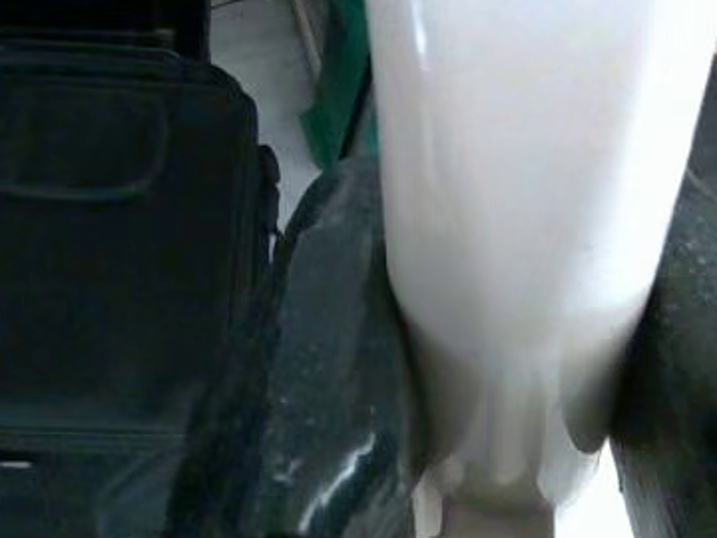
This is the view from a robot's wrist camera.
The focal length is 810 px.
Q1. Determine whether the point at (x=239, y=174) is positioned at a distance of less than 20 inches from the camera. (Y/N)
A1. N.

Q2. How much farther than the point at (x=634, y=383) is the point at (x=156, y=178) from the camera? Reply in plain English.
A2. Approximately 29.1 inches.

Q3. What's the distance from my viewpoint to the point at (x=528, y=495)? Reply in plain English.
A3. The depth is 3.0 inches.

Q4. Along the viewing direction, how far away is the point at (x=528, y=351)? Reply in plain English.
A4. It's roughly 2.5 inches from the lens.

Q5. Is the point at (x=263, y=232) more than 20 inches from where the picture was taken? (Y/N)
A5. Y.

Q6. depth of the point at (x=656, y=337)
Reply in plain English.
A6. I'd say 2.4 inches.

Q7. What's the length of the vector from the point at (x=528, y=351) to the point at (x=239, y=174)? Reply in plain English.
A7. About 31.0 inches.

